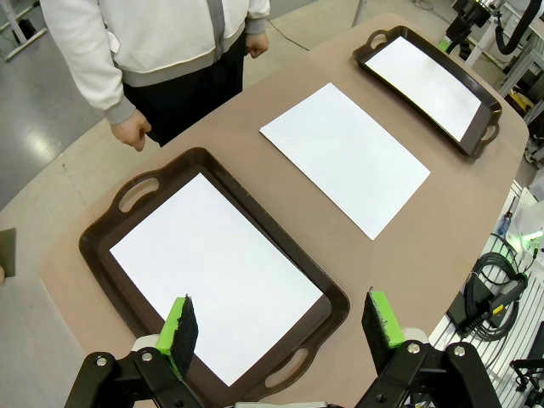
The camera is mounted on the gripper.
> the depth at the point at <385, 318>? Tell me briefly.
11.9 cm or so.
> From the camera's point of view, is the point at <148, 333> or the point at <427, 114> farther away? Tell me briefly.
The point at <427, 114> is further away.
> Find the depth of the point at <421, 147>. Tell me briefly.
I'd estimate 60.4 cm.
